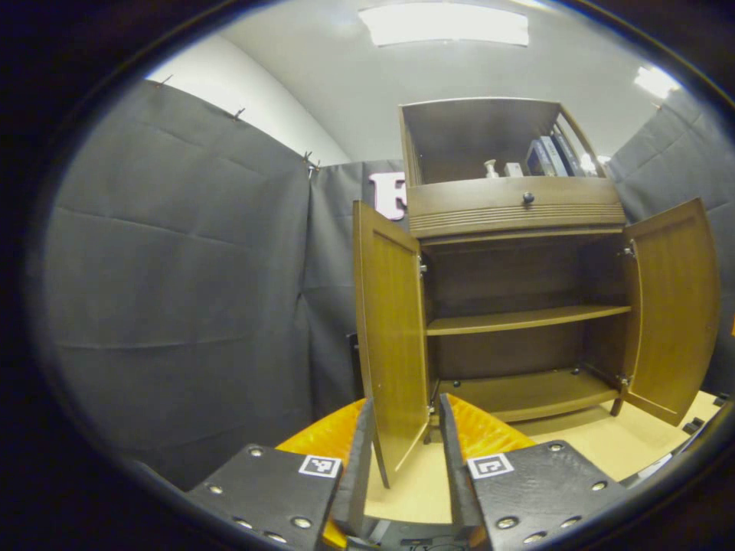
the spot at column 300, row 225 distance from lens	130 cm
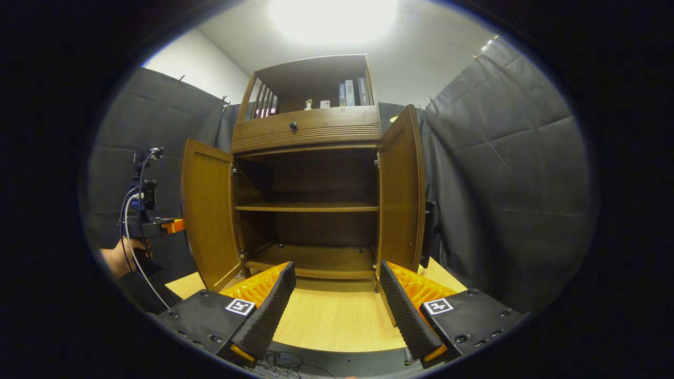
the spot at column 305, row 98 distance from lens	86 cm
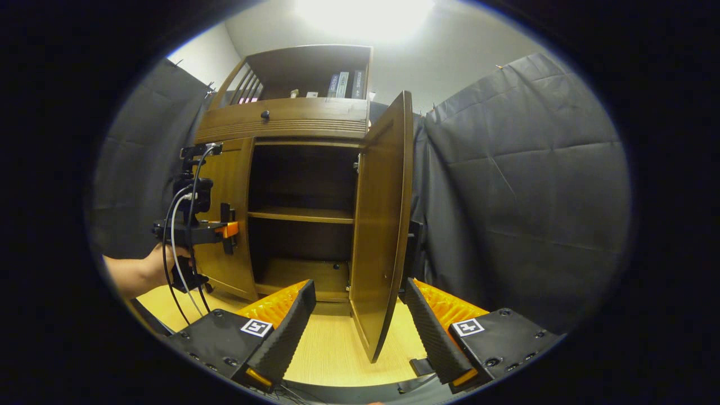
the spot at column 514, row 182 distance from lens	56 cm
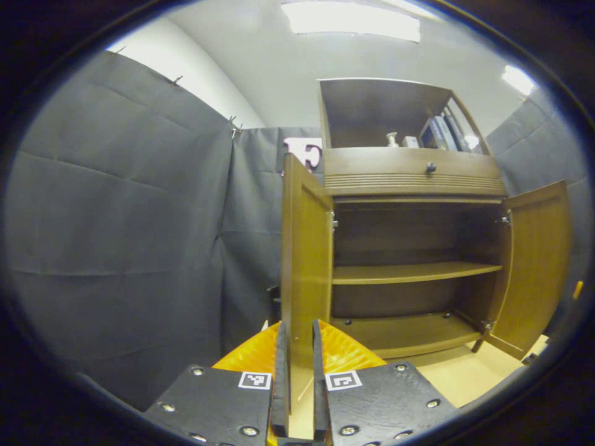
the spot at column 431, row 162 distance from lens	47 cm
